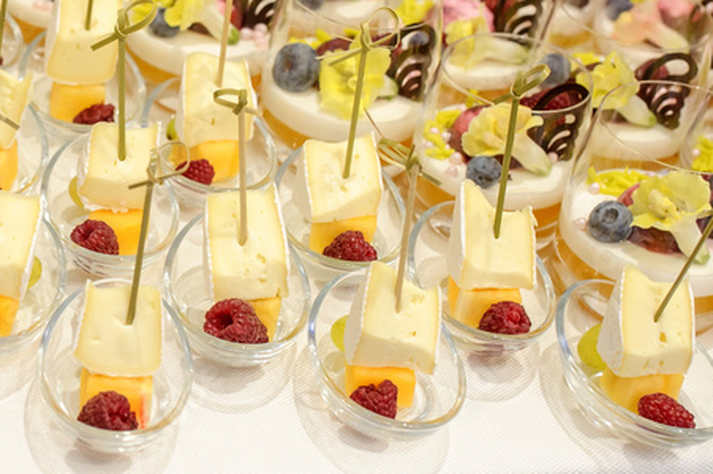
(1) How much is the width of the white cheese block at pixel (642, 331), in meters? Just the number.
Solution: 0.032
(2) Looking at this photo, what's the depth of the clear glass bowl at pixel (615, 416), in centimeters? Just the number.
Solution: 66.9
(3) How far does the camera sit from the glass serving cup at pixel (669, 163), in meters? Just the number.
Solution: 0.759
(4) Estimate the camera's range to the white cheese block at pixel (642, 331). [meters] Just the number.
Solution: 0.663
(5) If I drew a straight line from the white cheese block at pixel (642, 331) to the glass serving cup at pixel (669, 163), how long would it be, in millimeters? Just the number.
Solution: 117
